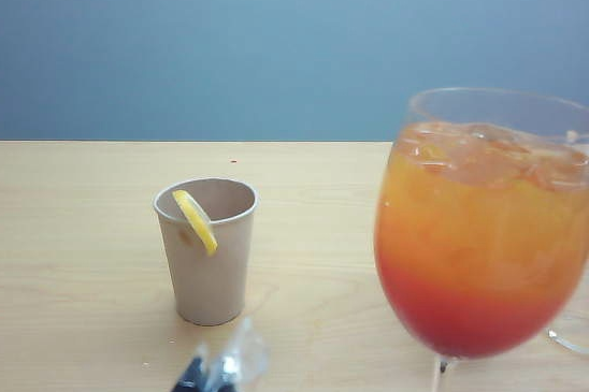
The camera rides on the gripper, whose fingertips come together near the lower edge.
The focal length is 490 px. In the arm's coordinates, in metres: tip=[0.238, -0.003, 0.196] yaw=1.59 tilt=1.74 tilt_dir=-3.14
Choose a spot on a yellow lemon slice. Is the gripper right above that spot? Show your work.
Yellow lemon slice: at (195, 221)
Where the gripper would land: below the picture
Gap right in the picture ≈ -0.029 m
Gap up in the picture ≈ 0.200 m
Picture right, in the arm's axes = (cos(yaw), sin(yaw)) = (cos(1.59), sin(1.59)) = (-0.019, 1.000)
Picture up, in the arm's axes = (-sin(yaw), cos(yaw)) = (-1.000, -0.019)
Move = gap right * picture right + gap up * picture up = -0.029 * (-0.019, 1.000) + 0.200 * (-1.000, -0.019) = (-0.199, -0.033) m
Target = tip + move = (0.238, -0.003) + (-0.199, -0.033) = (0.039, -0.036) m
Length of the move = sqrt((-0.199)^2 + (-0.033)^2) = 0.202 m
Lined up (within 0.02 m)? 0.202 >= 0.02, so no
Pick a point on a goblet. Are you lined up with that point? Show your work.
Goblet: at (482, 246)
Where the gripper would land: below the picture
Gap right in the picture ≈ 0.083 m
Gap up in the picture ≈ 0.067 m
Picture right, in the arm's axes = (cos(yaw), sin(yaw)) = (cos(1.59), sin(1.59)) = (-0.019, 1.000)
Picture up, in the arm's axes = (-sin(yaw), cos(yaw)) = (-1.000, -0.019)
Move = gap right * picture right + gap up * picture up = 0.083 * (-0.019, 1.000) + 0.067 * (-1.000, -0.019) = (-0.069, 0.082) m
Target = tip + move = (0.238, -0.003) + (-0.069, 0.082) = (0.169, 0.079) m
Length of the move = sqrt((-0.069)^2 + 0.082^2) = 0.107 m
Lined up (within 0.02 m)? 0.107 >= 0.02, so no
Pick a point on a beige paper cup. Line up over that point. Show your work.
Beige paper cup: at (209, 269)
Where the gripper would land: below the picture
Gap right in the picture ≈ -0.025 m
Gap up in the picture ≈ 0.223 m
Picture right, in the arm's axes = (cos(yaw), sin(yaw)) = (cos(1.59), sin(1.59)) = (-0.019, 1.000)
Picture up, in the arm's axes = (-sin(yaw), cos(yaw)) = (-1.000, -0.019)
Move = gap right * picture right + gap up * picture up = -0.025 * (-0.019, 1.000) + 0.223 * (-1.000, -0.019) = (-0.223, -0.029) m
Target = tip + move = (0.238, -0.003) + (-0.223, -0.029) = (0.015, -0.032) m
Length of the move = sqrt((-0.223)^2 + (-0.029)^2) = 0.225 m
Lined up to begin with (within 0.02 m)? 0.225 >= 0.02, so no
